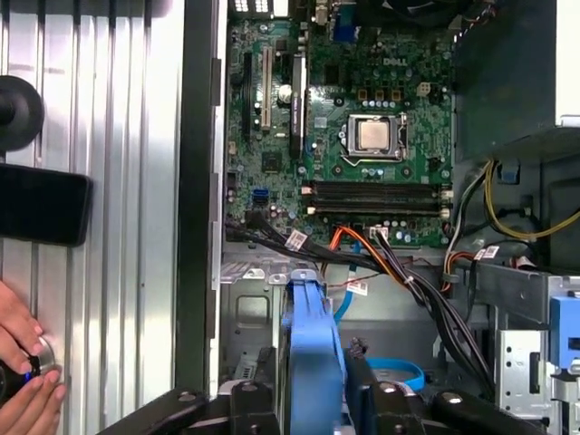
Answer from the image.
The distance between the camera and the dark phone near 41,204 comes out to 388 mm.
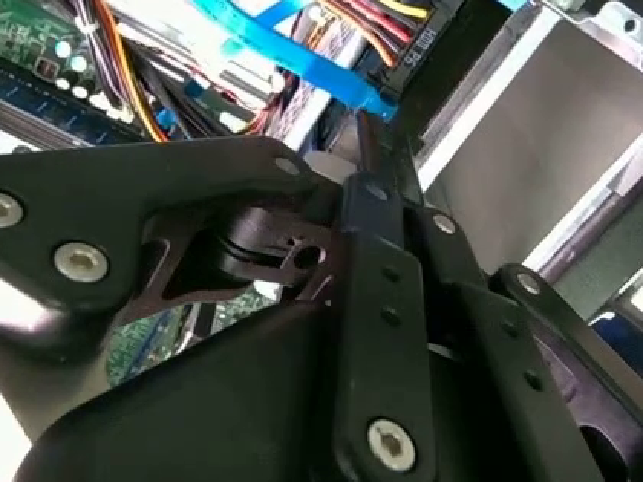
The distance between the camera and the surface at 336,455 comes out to 66 mm.
